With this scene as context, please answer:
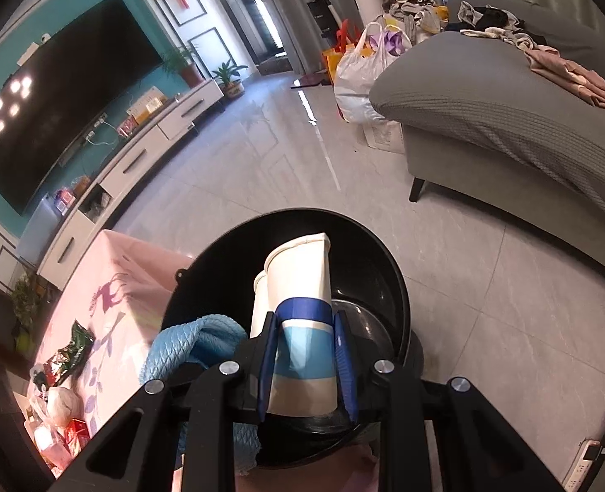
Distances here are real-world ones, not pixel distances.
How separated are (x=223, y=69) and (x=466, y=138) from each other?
7.637ft

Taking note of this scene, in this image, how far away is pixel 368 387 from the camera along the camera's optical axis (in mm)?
70

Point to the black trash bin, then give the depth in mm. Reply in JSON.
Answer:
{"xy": [239, 269], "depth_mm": 271}

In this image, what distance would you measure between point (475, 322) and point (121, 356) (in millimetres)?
663

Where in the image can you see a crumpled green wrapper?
(73, 350)

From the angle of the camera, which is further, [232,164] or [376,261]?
[232,164]

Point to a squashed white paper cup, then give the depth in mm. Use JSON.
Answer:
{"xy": [299, 284], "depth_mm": 118}

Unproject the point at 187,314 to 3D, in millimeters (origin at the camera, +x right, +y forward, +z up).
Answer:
(-118, 238, -69)

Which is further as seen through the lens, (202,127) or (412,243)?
(202,127)

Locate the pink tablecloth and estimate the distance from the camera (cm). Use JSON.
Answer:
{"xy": [117, 276], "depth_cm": 33.1}

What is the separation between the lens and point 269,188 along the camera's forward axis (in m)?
1.006

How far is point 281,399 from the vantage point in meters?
0.098

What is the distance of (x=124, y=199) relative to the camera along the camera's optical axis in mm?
1566

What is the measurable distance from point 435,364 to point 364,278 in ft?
1.291

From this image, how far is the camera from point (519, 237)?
0.516 m

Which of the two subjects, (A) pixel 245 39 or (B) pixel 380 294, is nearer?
(B) pixel 380 294

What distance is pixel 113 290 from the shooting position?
313 millimetres

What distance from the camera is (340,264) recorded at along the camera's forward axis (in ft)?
0.818

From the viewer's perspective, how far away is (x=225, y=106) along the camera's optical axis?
6.493 feet

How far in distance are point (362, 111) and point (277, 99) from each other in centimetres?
113.1

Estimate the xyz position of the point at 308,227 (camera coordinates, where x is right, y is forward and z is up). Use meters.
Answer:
(0.006, 0.244, 0.017)
